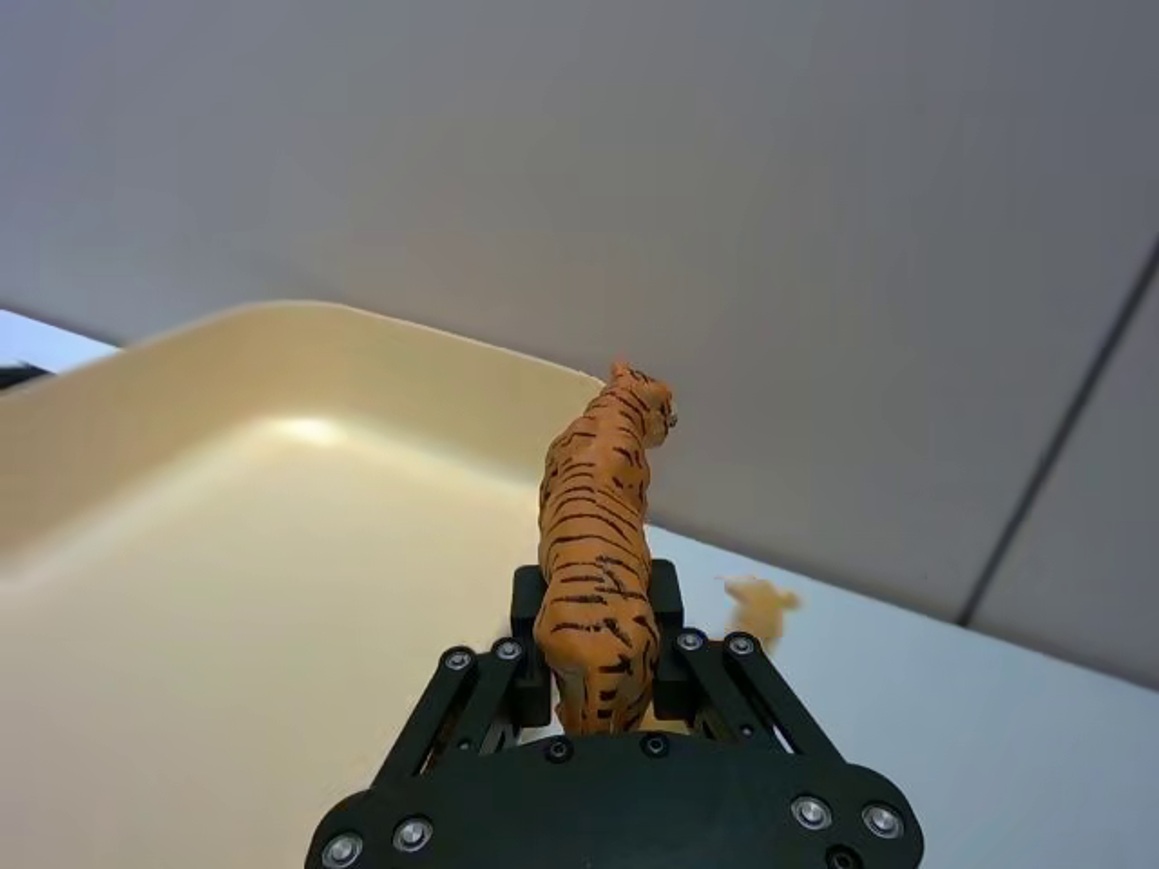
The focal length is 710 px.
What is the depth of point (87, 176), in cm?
45.5
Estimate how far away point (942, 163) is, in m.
0.290
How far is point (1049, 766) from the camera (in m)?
0.306
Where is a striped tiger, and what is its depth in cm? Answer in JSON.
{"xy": [598, 542], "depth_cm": 15.8}
